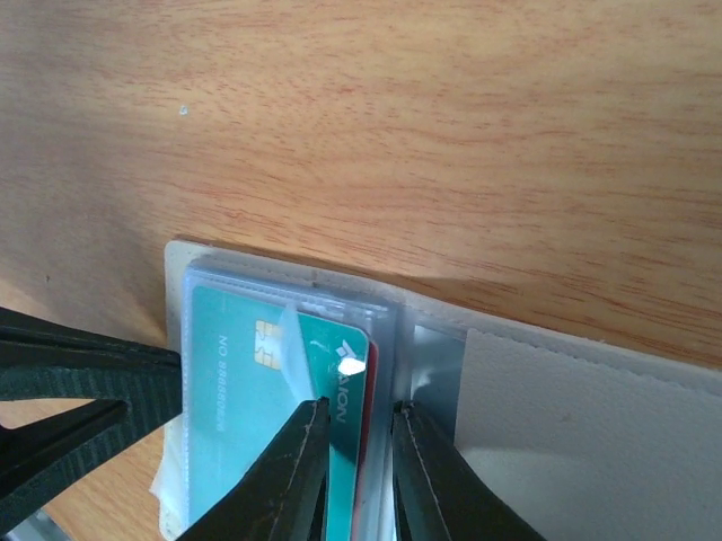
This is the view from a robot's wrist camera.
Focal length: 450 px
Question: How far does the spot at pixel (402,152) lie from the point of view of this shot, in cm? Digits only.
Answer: 9.5

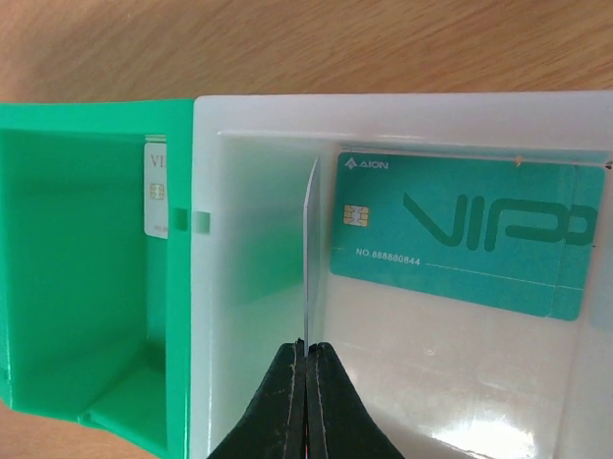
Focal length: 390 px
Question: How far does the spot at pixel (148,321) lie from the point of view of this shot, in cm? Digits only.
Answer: 24.2

